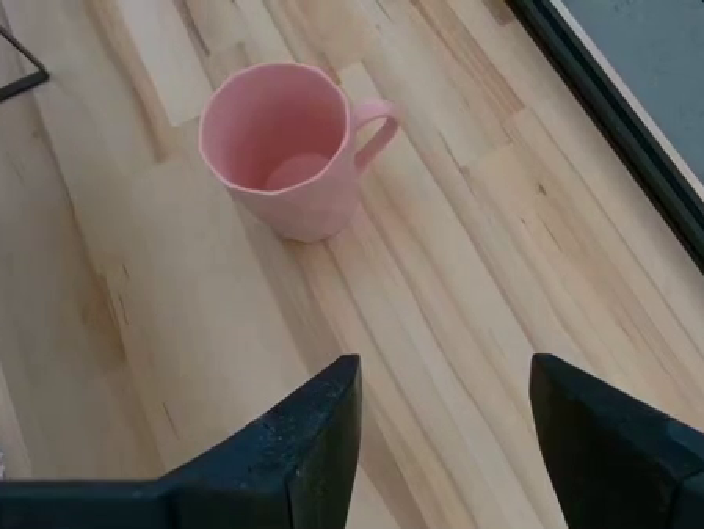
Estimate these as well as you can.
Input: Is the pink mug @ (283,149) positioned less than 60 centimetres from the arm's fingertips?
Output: yes
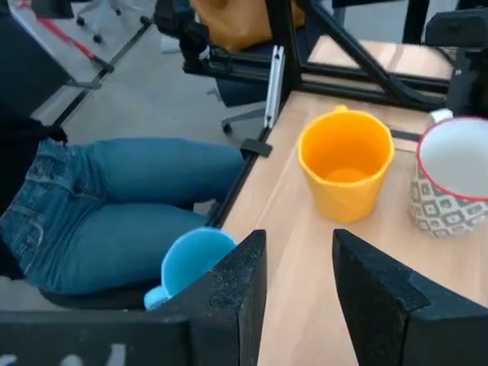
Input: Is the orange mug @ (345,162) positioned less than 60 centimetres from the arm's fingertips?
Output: yes
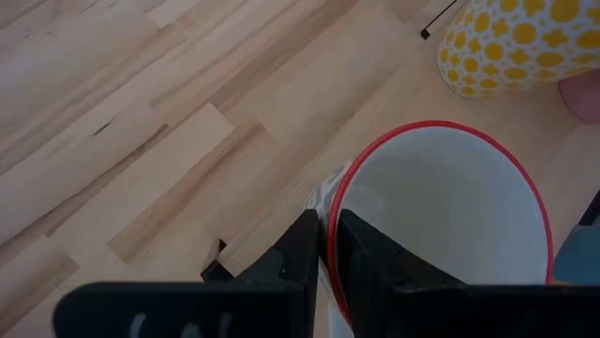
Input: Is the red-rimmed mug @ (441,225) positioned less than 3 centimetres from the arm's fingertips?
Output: no
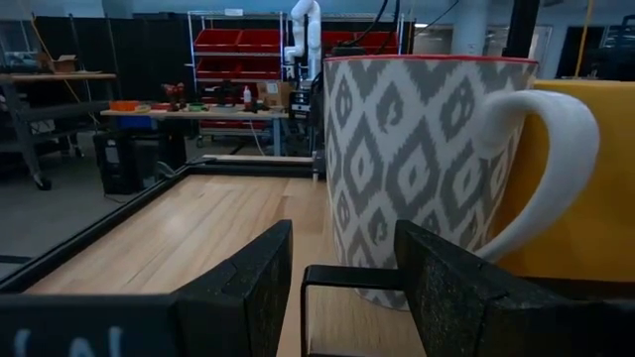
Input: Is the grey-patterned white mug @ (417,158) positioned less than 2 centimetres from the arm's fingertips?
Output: no
